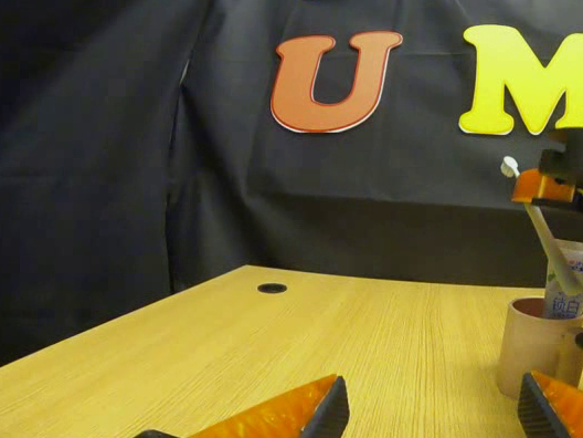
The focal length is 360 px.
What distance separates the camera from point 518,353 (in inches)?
8.65

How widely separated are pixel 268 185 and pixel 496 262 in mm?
502

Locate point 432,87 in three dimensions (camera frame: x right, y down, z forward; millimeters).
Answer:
(263, -310, 637)

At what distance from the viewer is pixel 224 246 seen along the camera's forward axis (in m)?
0.815

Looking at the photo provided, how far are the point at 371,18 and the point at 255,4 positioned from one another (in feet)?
1.070

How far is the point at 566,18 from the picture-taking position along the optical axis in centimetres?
49.0

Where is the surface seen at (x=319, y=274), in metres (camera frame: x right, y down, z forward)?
(0.052, 0.120, 0.672)

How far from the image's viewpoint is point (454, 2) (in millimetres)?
618

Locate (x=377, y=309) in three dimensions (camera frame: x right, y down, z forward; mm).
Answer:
(117, 146, 480)

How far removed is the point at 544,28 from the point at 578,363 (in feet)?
2.508

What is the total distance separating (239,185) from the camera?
2.585 feet

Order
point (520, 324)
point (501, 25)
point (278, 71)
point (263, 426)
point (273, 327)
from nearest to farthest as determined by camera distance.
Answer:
point (263, 426)
point (520, 324)
point (273, 327)
point (501, 25)
point (278, 71)

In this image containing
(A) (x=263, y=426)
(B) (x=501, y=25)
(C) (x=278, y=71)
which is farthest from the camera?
(C) (x=278, y=71)

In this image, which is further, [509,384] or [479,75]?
[479,75]

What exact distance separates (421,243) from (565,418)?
59.2 cm

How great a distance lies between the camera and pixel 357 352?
1.142 ft

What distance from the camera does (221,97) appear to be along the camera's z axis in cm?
79.9

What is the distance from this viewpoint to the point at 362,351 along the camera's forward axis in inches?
13.76

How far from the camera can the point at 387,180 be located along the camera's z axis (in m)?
0.665

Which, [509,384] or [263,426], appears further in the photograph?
[509,384]

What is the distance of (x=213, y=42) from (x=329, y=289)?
73.9 centimetres

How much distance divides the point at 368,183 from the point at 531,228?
33.7 centimetres

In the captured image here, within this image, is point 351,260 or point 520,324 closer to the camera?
point 520,324
